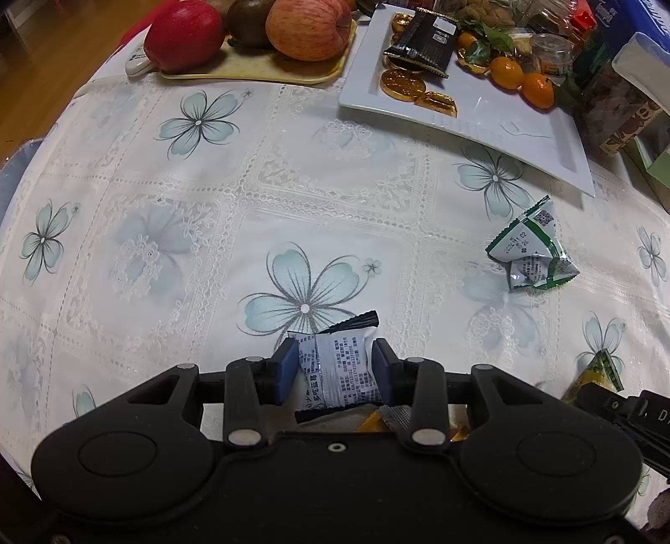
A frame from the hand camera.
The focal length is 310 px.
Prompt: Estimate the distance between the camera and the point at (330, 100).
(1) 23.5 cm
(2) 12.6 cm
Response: 1

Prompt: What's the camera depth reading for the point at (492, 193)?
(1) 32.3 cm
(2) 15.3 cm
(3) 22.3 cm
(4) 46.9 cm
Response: 3

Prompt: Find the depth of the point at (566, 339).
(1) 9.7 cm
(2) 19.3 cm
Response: 2

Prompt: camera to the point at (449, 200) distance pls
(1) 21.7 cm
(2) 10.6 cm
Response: 1

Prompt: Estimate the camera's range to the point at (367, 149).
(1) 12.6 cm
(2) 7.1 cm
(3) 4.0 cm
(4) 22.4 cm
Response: 4

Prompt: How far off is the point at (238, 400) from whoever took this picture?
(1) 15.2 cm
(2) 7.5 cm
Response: 2

